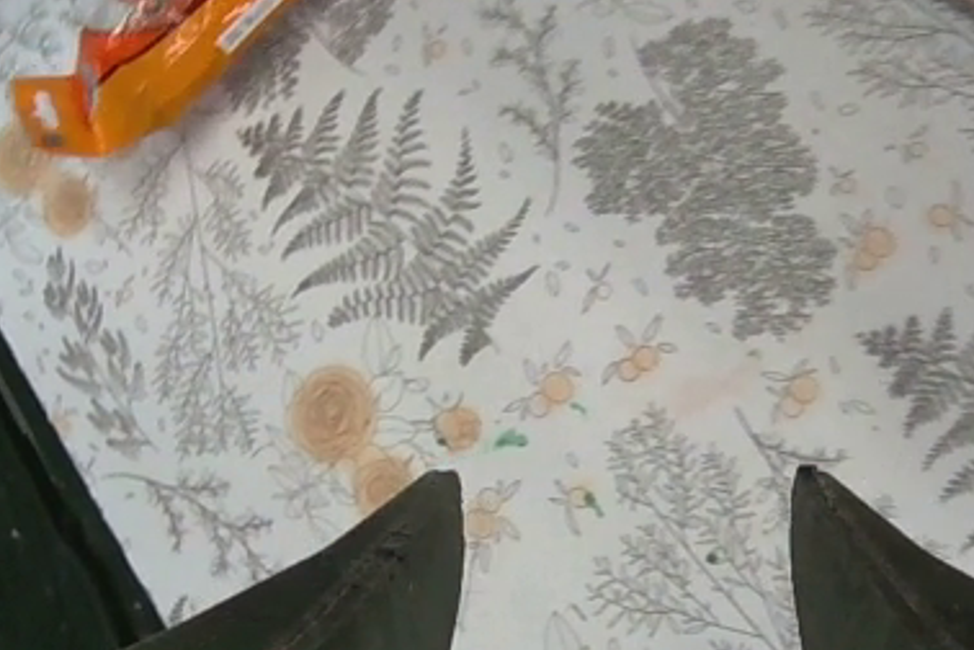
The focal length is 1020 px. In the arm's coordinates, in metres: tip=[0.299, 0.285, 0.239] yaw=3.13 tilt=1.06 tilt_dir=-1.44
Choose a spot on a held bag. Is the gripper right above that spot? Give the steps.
Held bag: at (173, 6)
Spot straight below the gripper: (790, 523)
Error right in the picture ≈ -0.242 m
Error up in the picture ≈ 0.208 m
Picture right, in the arm's axes = (cos(yaw), sin(yaw)) = (cos(3.13), sin(3.13)) = (-1.000, 0.012)
Picture up, in the arm's axes = (-sin(yaw), cos(yaw)) = (-0.012, -1.000)
Move = error right × picture right + error up × picture up = -0.242 × (-1.000, 0.012) + 0.208 × (-0.012, -1.000) = (0.240, -0.211) m
Target = tip + move = (0.299, 0.285) + (0.240, -0.211) = (0.539, 0.074) m
Length of the move = √(0.240² + (-0.211)²) = 0.320 m
Lined up (within 0.02 m)? 0.320 ≥ 0.02, so no
